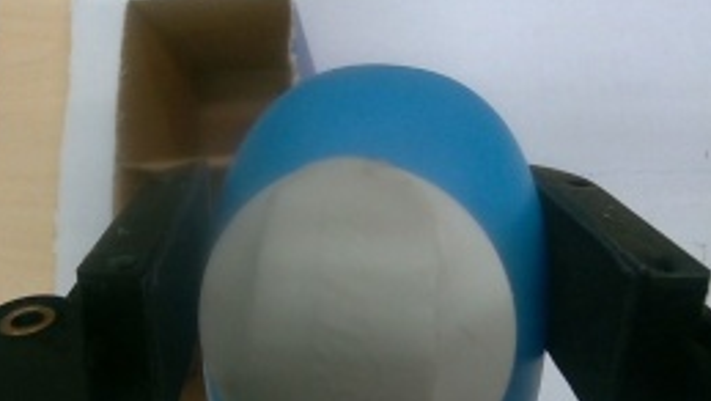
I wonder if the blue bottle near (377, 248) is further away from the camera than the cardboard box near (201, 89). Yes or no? No.
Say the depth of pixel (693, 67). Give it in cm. Somewhere near 48.7 centimeters.
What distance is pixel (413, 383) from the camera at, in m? Roughly 0.069 meters.
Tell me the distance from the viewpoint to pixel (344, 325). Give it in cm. Close to 6.8 centimeters.
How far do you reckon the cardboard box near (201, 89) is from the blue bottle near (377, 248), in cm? About 43.1 centimeters.
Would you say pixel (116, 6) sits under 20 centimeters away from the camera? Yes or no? No.
